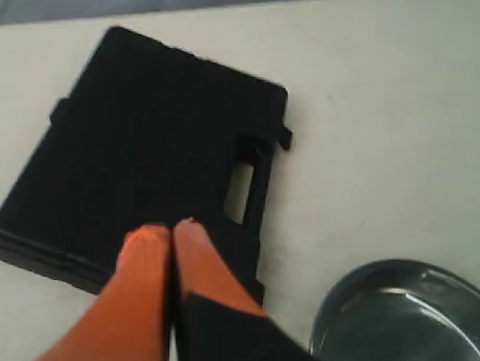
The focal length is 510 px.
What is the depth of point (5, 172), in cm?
48.1
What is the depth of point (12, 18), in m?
0.68
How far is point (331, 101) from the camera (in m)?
0.66
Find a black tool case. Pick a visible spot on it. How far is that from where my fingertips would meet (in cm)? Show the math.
Where the fingertips would meet: pixel (172, 262), depth ≈ 12.0 cm
Black tool case: pixel (152, 130), depth ≈ 51.6 cm
Forward = object depth - fingertip depth = 51.6 - 12.0 = 39.6 cm
Right of the fingertips ≈ -1.5 cm
Down from the fingertips ≈ -2.7 cm
Straight-line distance = √(forward² + right² + down²) = √(39.6² + (-1.5)² + (-2.7)²) = 39.7 cm
